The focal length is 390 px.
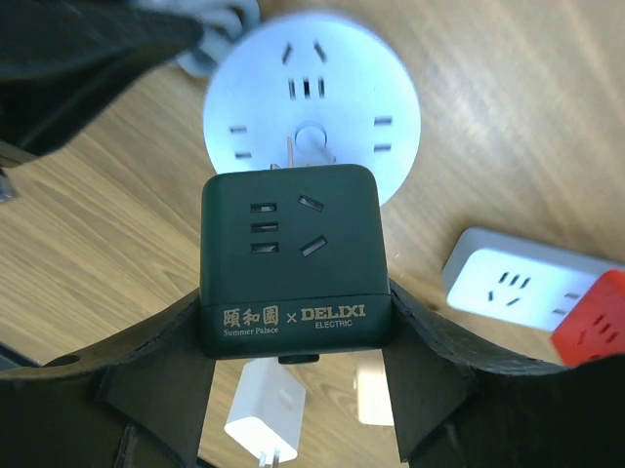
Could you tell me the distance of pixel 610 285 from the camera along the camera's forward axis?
19.9cm

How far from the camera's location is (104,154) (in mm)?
228

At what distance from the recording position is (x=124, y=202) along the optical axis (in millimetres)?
245

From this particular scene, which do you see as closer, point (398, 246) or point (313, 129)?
point (313, 129)

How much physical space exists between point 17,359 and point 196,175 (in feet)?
0.914

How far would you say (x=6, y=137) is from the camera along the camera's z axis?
0.111 meters

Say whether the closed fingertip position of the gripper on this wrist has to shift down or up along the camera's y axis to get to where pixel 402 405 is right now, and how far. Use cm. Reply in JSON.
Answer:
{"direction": "down", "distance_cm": 2.8}

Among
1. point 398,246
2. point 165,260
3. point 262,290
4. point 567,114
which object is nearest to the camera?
point 262,290

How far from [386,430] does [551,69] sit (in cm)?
30.5

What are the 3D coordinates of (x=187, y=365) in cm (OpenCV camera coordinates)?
(-3.5, 3.6, 10.6)

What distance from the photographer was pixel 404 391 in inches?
4.08

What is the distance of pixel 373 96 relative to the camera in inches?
6.37

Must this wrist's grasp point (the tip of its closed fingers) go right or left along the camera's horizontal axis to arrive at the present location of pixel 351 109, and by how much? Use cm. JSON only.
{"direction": "right", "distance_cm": 2.1}

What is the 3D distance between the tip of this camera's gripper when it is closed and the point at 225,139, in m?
0.077

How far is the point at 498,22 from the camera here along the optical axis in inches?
6.82

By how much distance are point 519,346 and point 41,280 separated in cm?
35.8

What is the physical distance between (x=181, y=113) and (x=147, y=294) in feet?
0.471

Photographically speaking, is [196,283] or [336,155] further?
[196,283]

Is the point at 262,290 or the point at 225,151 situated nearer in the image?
the point at 262,290

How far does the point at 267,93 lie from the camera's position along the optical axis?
0.164m

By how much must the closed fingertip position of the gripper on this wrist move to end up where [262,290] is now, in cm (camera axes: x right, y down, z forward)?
(-1.0, -0.4, -3.9)

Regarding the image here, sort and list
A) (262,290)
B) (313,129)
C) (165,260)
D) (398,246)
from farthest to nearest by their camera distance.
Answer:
(165,260) → (398,246) → (313,129) → (262,290)

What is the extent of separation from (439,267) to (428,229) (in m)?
0.030

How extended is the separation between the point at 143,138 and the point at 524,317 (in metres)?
0.246

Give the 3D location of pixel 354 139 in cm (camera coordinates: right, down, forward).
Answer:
(1.8, -4.3, 17.2)

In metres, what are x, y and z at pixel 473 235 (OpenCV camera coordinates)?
(0.091, -0.001, 0.220)

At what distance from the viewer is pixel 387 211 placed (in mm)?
229
